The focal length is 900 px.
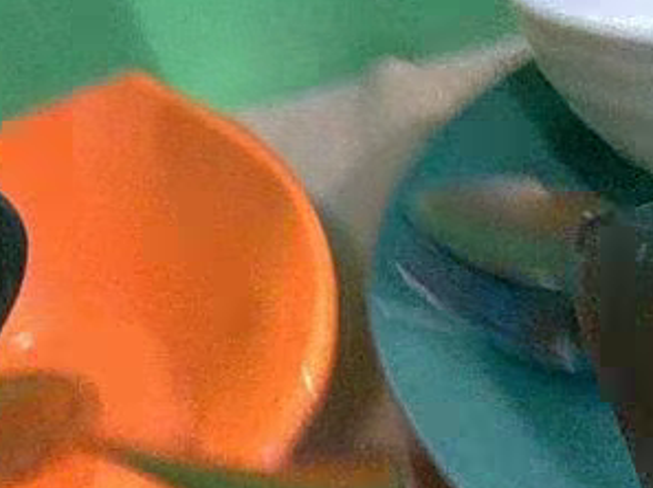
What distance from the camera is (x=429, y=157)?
28.3 cm

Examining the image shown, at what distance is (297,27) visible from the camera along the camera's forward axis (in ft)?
1.186

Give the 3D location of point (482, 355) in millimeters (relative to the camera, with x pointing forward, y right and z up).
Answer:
(218, 35, -25)

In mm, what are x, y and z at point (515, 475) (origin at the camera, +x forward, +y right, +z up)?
(186, 36, -45)

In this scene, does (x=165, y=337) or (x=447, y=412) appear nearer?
(x=447, y=412)

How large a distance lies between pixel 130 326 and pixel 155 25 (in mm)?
147

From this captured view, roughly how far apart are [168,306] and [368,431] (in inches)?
2.64

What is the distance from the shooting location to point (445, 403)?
0.671 feet

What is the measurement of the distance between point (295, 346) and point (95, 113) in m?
0.137

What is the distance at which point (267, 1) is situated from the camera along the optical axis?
354mm

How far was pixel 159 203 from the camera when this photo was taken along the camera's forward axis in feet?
0.858

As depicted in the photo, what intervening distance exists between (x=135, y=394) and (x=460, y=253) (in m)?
0.099

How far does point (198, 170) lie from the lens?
0.244m

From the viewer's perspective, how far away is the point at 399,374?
0.213 metres

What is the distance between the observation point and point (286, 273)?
20.1 centimetres

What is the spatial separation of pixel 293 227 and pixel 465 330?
52 mm

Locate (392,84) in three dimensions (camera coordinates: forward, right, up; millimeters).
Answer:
(365, 26, 65)

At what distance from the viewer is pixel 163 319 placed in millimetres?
256

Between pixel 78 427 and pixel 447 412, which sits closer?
pixel 447 412

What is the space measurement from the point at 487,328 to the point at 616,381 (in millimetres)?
125

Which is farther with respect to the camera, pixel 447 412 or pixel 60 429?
pixel 60 429
